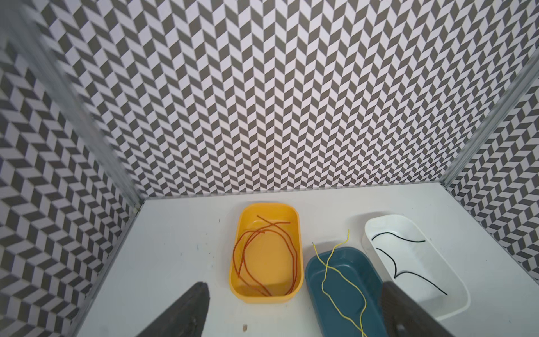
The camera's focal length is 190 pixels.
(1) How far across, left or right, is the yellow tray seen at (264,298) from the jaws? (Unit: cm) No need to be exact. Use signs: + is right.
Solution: -5
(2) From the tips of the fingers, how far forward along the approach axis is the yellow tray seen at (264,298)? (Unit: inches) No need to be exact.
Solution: 8
